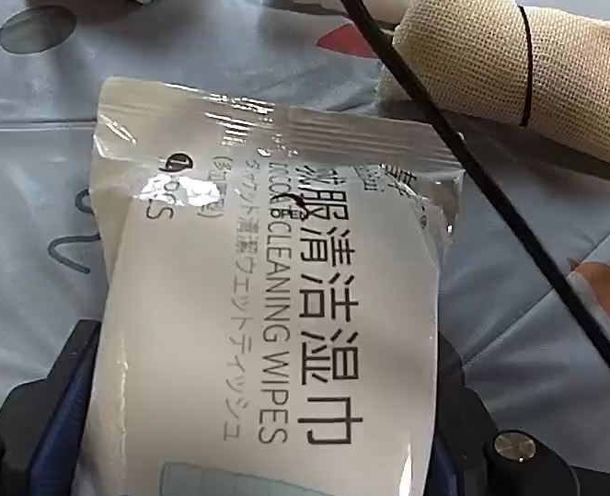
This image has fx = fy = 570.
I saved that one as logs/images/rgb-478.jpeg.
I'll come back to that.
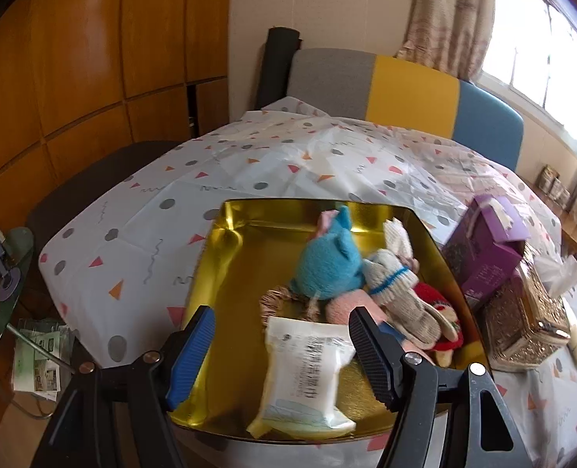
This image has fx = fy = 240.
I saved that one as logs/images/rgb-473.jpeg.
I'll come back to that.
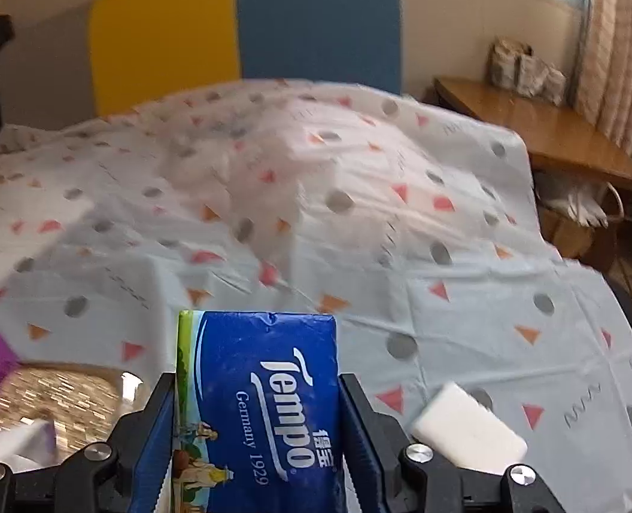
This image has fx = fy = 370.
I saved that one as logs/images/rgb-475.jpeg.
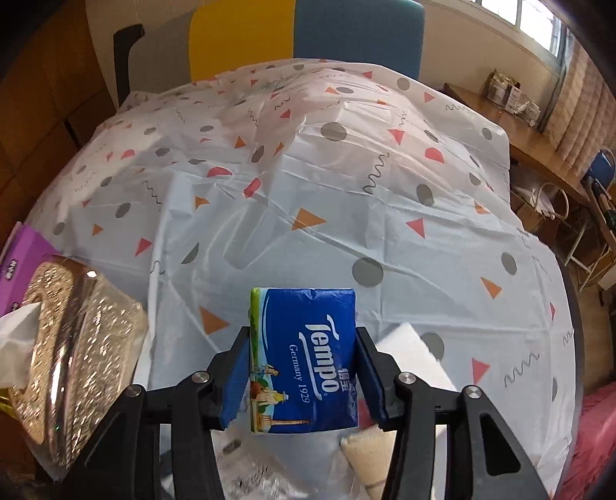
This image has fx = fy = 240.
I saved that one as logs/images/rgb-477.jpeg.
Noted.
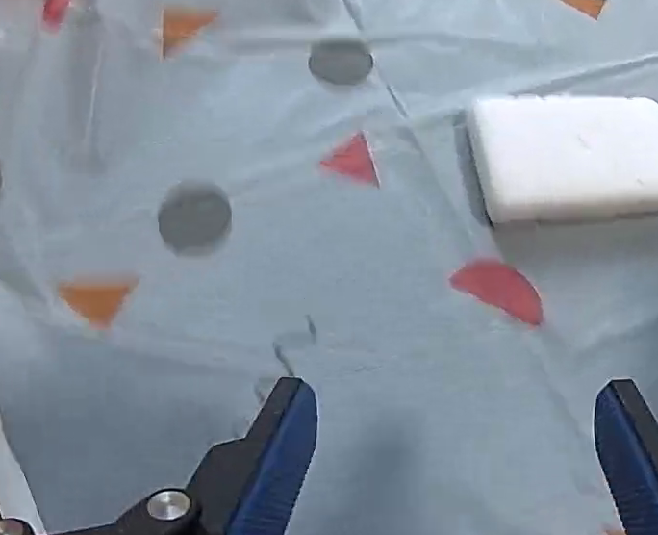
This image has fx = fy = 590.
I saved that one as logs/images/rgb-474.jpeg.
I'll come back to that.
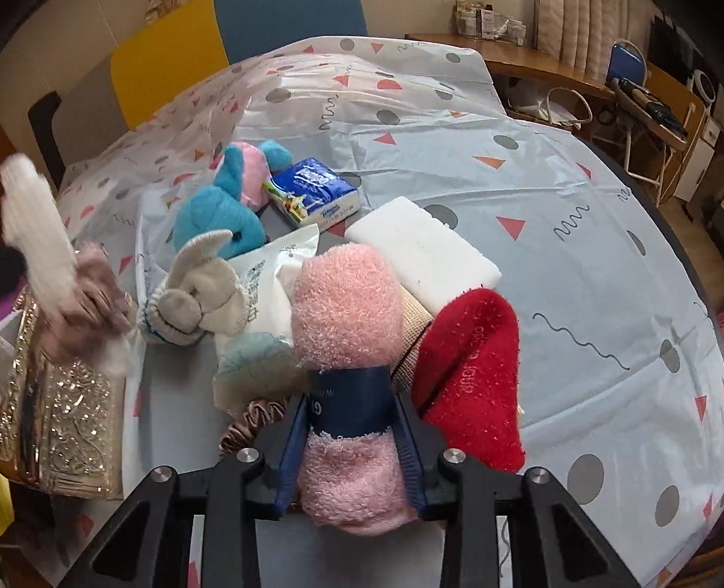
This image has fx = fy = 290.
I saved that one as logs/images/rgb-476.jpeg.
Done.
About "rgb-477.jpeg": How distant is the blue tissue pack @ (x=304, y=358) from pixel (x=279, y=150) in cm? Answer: 23.5 centimeters.
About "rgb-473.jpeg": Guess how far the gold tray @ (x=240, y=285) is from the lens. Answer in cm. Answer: 27.1 centimeters.
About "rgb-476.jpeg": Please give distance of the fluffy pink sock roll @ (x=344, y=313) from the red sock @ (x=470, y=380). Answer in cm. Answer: 5.5 centimeters.
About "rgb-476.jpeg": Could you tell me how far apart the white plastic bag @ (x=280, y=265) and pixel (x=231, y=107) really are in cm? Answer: 38.3 centimeters.
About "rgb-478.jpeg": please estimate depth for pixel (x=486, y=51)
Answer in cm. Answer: 15.7 centimeters.
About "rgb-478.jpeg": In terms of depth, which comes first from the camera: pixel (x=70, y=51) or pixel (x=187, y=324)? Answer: Pixel (x=187, y=324).
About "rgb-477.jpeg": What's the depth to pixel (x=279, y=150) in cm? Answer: 25.1 centimeters.
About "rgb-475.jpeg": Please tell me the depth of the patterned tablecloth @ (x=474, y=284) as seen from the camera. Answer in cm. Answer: 40.0 centimeters.
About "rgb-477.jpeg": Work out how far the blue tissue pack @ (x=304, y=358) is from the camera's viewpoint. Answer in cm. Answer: 9.7 centimeters.
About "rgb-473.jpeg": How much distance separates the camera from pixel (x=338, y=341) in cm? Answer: 18.9 centimeters.
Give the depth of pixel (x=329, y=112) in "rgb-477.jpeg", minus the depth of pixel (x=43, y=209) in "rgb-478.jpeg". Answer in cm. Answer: 11.7 centimeters.
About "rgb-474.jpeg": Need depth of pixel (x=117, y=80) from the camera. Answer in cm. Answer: 25.0 centimeters.
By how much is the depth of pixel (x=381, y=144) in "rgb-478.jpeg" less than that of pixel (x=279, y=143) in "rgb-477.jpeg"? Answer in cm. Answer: 15.0 centimeters.
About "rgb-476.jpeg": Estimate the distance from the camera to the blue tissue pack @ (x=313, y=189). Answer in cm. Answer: 21.9 centimeters.
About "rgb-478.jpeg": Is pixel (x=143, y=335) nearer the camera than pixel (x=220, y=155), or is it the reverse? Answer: Pixel (x=143, y=335).
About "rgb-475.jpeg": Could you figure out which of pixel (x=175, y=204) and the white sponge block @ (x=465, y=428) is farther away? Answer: Pixel (x=175, y=204).
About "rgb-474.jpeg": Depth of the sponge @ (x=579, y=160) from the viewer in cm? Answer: 22.7 centimeters.
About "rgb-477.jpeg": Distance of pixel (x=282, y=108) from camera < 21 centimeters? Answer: No.
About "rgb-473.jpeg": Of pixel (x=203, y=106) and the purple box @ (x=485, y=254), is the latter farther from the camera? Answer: No.
